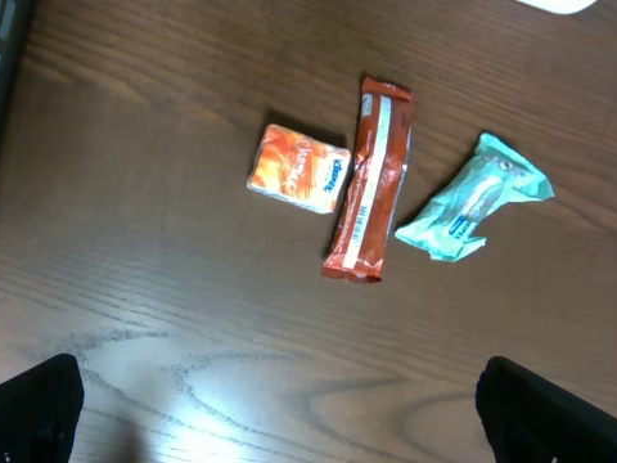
quick q: the point at (70, 63) under 60 centimeters from the cam? Reply YES or NO. -> YES.
camera to the point at (206, 291) distance pls -> 35.4 centimeters.
Based on this photo, what's the distance between the point at (325, 389) and the point at (206, 291)? -> 14.1 centimeters.
